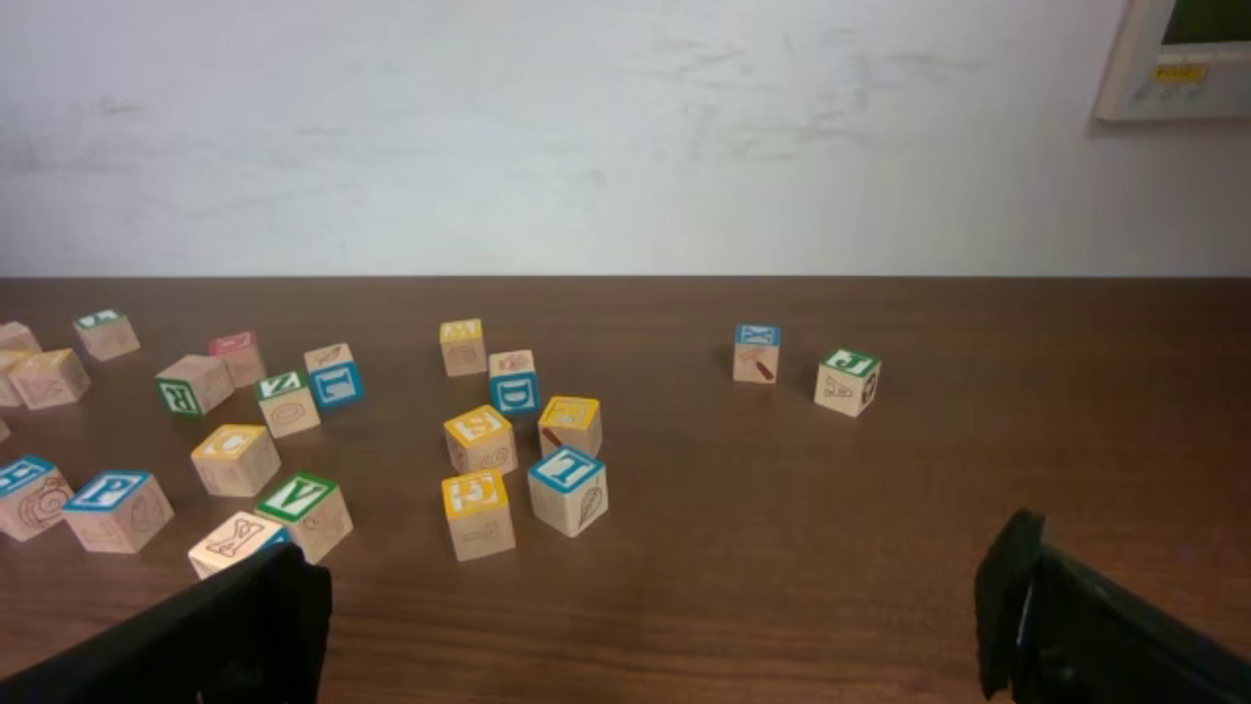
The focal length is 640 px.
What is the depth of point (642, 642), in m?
0.276
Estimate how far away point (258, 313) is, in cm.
58.9
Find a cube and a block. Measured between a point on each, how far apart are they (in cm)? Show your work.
Cube: at (475, 497), depth ≈ 31.5 cm
Block: at (120, 511), depth ≈ 32.3 cm
Difference across the image ≈ 18.5 cm
Depth difference = 32.3 - 31.5 = 0.8 cm
Total distance = √(difference across the image² + depth difference²) = √(18.5² + 0.8²) = 18.5 cm
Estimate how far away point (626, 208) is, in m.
0.600
